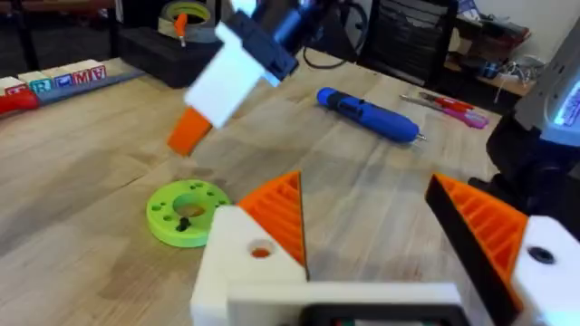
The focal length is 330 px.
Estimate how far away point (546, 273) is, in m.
0.10
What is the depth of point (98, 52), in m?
2.51
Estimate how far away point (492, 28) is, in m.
1.74
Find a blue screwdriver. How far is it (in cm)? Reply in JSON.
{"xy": [368, 115], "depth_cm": 60.9}
